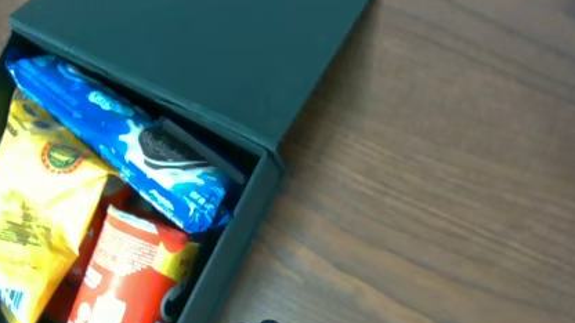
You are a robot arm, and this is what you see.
Operator: How long would a straight line from the surface at (452,199) to the surface at (539,91) be? Answer in inches. Reply in plain English.
Robot: As the crow flies, the surface at (452,199) to the surface at (539,91) is 3.7 in.
Operator: depth of the surface at (98,182)
Answer in inches. Reply in plain English.
Robot: From the lens, the surface at (98,182) is about 10.7 in away.
Operator: Please verify whether the lens is less than 30 in from the surface at (3,105).
Robot: yep
Operator: What's the distance from my viewpoint to the surface at (105,192)? Answer in inches. Reply in plain English.
Robot: In camera coordinates, the surface at (105,192) has a depth of 11.3 in.
Operator: Please determine whether the surface at (49,262) is closer to the camera than the surface at (539,91).
Robot: yep
Operator: Estimate depth: the surface at (40,40). Answer in inches. Reply in plain English.
Robot: The distance from the camera to the surface at (40,40) is 11.1 in.
Operator: Along the viewing direction, how far away is the surface at (452,199)? Answer in inches. Reply in plain English.
Robot: The surface at (452,199) appears at a camera distance of 12.6 in.
